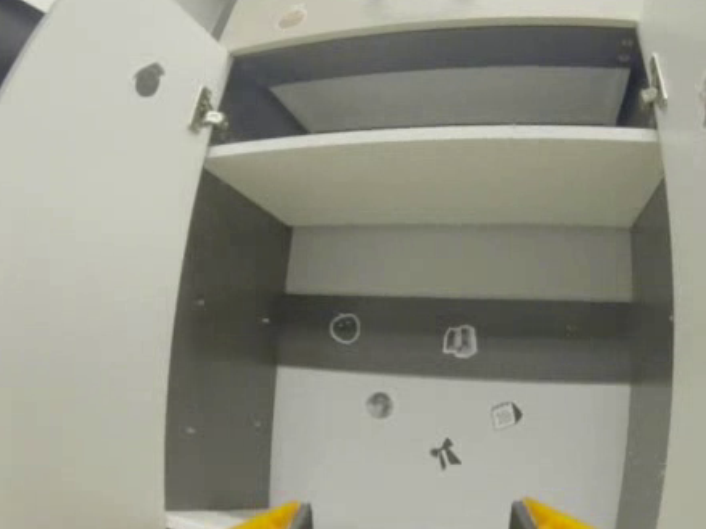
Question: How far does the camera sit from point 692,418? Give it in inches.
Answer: Around 11.1 in

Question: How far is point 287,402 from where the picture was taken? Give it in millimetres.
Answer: Around 744 mm

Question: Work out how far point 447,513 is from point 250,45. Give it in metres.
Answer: Around 0.729 m

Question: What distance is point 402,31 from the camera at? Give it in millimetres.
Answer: Around 504 mm

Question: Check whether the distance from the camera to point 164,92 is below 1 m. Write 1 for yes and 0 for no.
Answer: 1

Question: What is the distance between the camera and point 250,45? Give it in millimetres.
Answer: Around 559 mm

